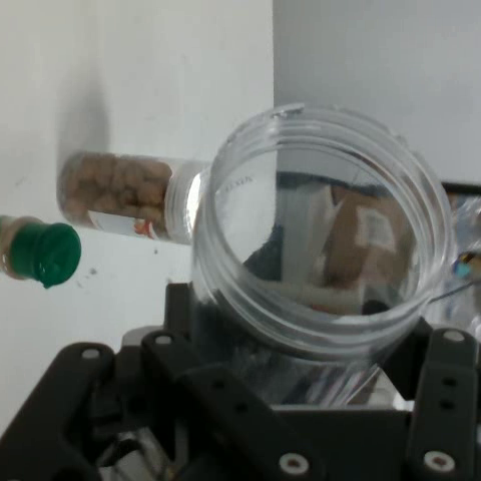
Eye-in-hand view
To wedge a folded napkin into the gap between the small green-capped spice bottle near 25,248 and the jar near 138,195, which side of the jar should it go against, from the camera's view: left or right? Left
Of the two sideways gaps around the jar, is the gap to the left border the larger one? No
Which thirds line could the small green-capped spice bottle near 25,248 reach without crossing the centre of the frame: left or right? Left
